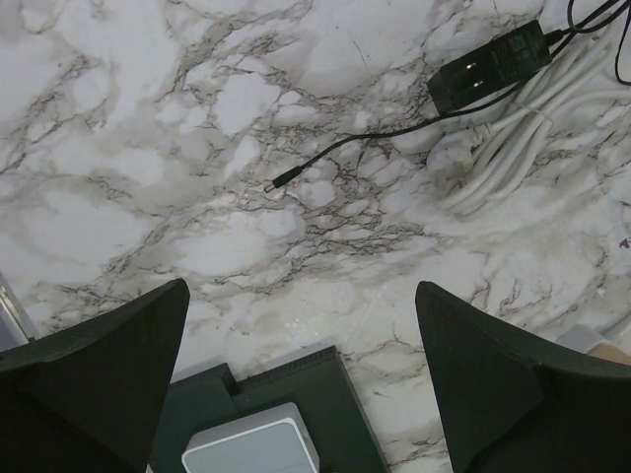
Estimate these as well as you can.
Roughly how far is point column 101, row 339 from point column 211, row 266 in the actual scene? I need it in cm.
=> ~26 centimetres
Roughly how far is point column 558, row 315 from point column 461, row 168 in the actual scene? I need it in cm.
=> ~17 centimetres
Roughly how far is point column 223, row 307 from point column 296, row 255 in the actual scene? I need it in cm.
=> ~8 centimetres
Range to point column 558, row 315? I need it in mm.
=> ~345 millimetres
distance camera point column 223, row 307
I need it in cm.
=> ~35 centimetres
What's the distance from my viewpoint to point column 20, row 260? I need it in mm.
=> ~344 millimetres
